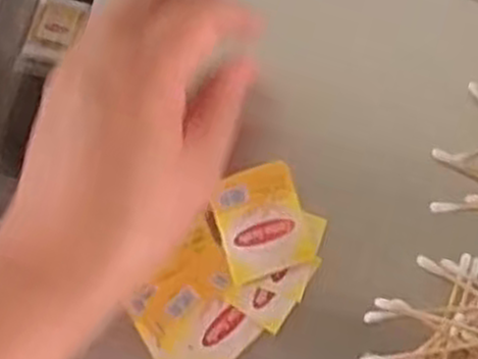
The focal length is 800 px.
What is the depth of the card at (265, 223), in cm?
37.1
